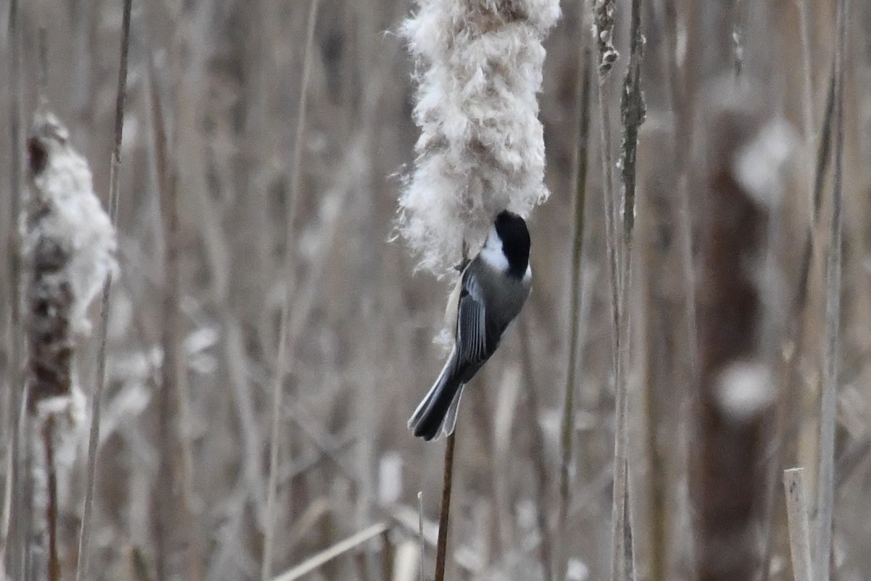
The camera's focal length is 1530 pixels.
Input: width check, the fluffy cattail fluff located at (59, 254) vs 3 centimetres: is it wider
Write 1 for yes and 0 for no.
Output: 1
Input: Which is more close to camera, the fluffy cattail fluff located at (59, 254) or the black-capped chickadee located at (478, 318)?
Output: the fluffy cattail fluff
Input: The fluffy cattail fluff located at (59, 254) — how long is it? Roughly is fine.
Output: 13 centimetres
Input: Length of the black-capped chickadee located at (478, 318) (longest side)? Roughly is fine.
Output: 13 centimetres
